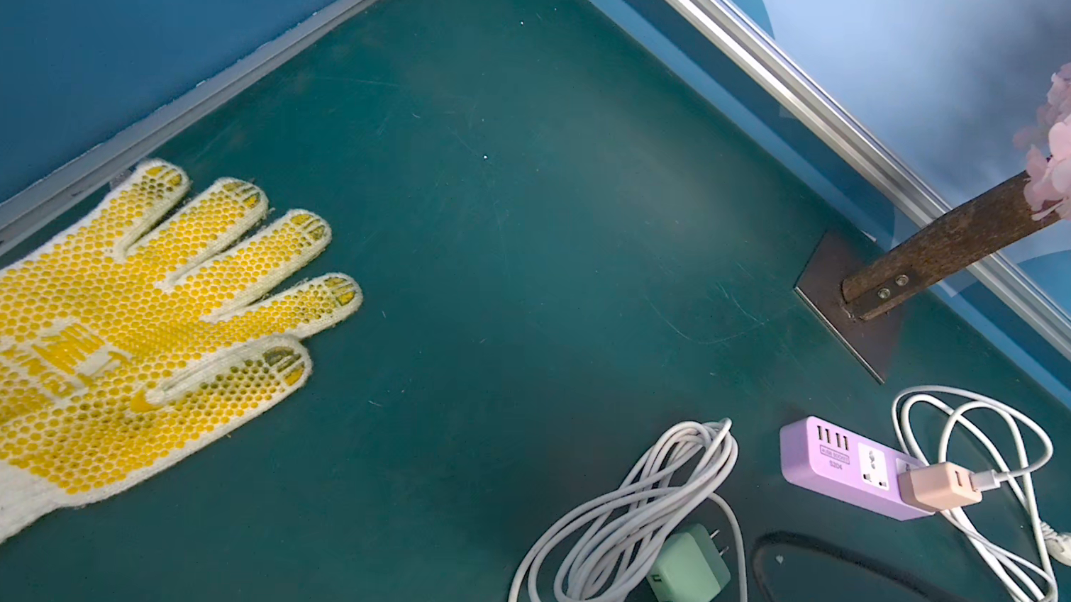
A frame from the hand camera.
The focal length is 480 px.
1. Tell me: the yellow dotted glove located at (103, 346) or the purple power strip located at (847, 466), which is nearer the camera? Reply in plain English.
Weighing the yellow dotted glove located at (103, 346) against the purple power strip located at (847, 466) for camera distance, the nearer is the yellow dotted glove.
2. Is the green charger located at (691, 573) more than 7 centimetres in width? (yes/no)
No
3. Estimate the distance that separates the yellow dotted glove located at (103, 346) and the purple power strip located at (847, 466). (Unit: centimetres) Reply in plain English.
The yellow dotted glove located at (103, 346) and the purple power strip located at (847, 466) sit about 48.0 centimetres from each other.
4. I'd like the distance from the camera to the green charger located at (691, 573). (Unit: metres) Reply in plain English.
Along the camera's viewing axis, the green charger located at (691, 573) is 0.294 metres out.
